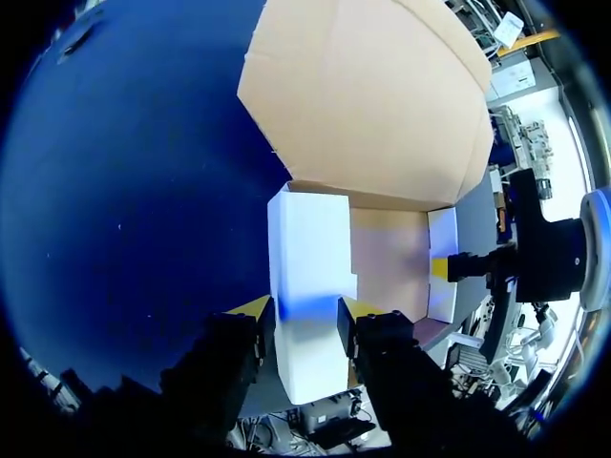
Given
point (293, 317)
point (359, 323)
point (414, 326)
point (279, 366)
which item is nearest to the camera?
point (359, 323)

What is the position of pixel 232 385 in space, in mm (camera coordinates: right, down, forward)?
(-24, 52, 46)

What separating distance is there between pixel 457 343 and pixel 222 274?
1.791 m

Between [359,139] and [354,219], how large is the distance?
3.05 inches

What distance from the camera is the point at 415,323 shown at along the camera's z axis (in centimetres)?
19.0

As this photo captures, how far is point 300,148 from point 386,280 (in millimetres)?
144

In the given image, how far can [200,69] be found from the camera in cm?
12.0

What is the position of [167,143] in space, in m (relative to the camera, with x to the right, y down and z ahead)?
(-0.100, -0.058, 0.111)

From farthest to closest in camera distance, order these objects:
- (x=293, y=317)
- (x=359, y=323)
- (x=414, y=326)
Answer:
1. (x=414, y=326)
2. (x=293, y=317)
3. (x=359, y=323)

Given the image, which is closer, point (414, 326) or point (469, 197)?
point (414, 326)

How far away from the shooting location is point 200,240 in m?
0.119

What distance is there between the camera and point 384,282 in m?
0.173

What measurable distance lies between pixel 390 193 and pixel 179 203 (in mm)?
147

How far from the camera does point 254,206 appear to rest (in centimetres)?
13.5

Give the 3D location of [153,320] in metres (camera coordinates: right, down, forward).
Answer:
(-0.107, 0.067, 0.098)

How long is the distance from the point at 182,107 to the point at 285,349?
7.22 inches

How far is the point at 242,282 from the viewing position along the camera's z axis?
0.127 m

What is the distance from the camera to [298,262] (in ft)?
0.333

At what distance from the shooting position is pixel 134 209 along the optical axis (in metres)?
0.100

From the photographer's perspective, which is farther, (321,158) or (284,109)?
(321,158)

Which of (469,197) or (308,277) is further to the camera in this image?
(469,197)

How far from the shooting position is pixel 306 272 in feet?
0.335

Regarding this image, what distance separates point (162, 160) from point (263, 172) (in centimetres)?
7.6
